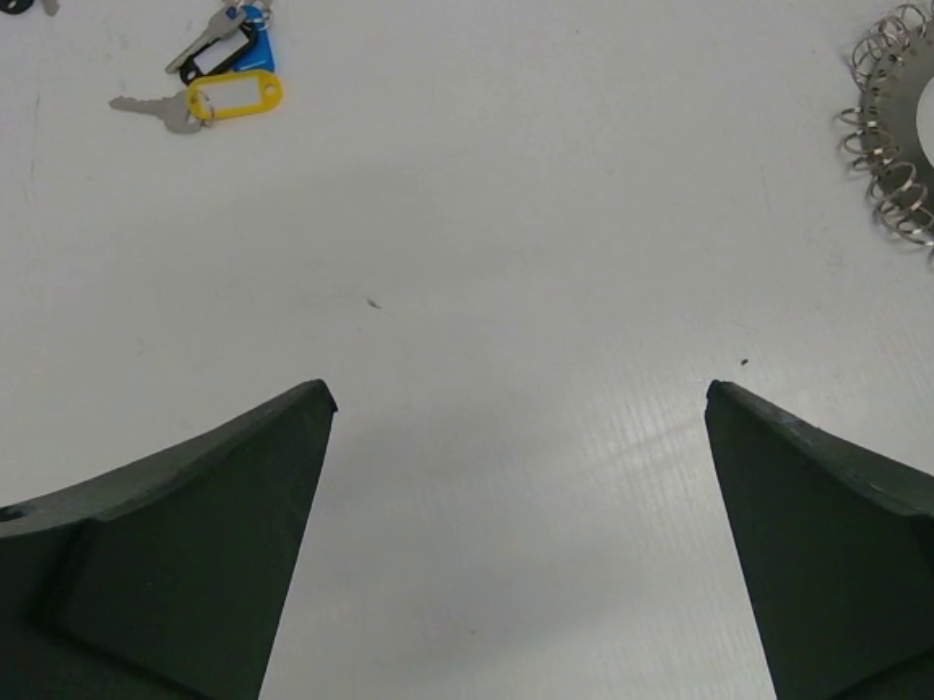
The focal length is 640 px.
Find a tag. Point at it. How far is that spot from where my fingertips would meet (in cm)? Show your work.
Where the fingertips would meet: pixel (516, 393), depth ≈ 14.9 cm
Tag: pixel (233, 95), depth ≈ 32.9 cm
Ahead = object depth − fingertip depth = 32.9 − 14.9 = 18.0 cm
Right of the fingertips ≈ -14.9 cm
Down from the fingertips ≈ -13.4 cm
Straight-line distance = √(ahead² + right² + down²) = √(18.0² + (-14.9)² + (-13.4)²) = 26.9 cm
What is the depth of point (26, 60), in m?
0.34
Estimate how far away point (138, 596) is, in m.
0.08
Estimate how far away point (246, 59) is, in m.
0.33
